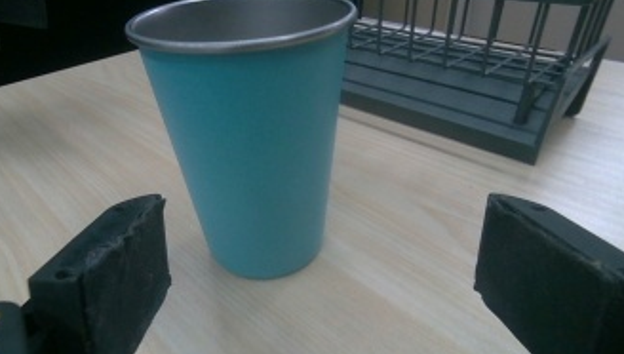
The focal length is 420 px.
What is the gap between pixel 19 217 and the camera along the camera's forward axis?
0.236 metres

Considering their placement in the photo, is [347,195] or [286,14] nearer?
[286,14]

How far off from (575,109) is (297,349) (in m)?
0.292

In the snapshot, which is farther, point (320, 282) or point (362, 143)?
point (362, 143)

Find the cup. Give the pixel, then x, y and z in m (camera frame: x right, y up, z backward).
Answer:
(248, 130), at (-0.022, 0.016, -0.144)

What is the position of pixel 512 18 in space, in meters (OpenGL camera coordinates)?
(0.750, 0.595, -1.612)

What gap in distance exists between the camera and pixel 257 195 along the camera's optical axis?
0.535ft

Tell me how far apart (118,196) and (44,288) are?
8.26 inches

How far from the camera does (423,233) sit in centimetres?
22.3

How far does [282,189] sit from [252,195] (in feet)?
0.040

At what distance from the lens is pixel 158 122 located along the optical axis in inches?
13.50

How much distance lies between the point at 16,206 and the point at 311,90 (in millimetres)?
216

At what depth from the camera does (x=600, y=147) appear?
296 millimetres

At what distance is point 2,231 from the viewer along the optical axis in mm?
225

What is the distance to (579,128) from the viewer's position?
31.9cm

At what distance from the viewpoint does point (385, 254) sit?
21.1 centimetres

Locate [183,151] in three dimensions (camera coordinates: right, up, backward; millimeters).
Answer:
(-50, 10, -158)

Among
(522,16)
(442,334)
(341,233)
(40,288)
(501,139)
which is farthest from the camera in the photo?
(522,16)
